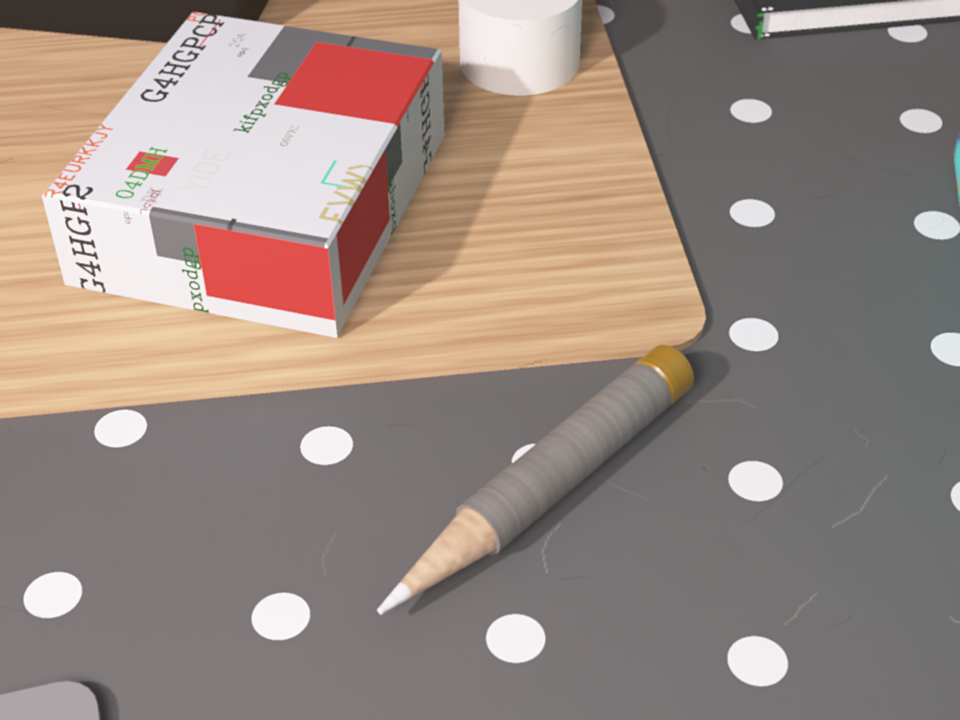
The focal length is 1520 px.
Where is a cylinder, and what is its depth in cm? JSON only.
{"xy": [520, 44], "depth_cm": 42.1}
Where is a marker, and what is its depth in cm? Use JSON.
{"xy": [550, 469], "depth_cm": 31.6}
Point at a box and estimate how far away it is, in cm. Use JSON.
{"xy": [251, 172], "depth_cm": 35.9}
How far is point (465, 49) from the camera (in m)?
0.433
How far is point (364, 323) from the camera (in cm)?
36.3
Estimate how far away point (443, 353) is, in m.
0.355
